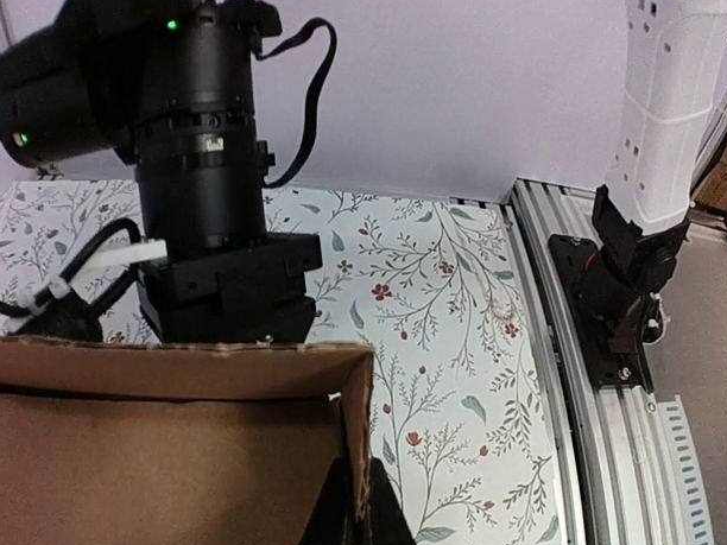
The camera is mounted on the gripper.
The 3D distance between pixel (668, 137) and pixel (528, 489) comes to 27.1 cm.
Of pixel (528, 489) and pixel (315, 432), the one with the larger depth is pixel (528, 489).
The scene depth at pixel (482, 113) is 46.2 cm.
Pixel (590, 514) sits 26.0 cm from the camera.
The photo places pixel (231, 474) at a depth of 9.1 cm.
The camera is separated from pixel (668, 137) by 19.8 cm.
The scene depth at pixel (601, 327) is 36.1 cm.
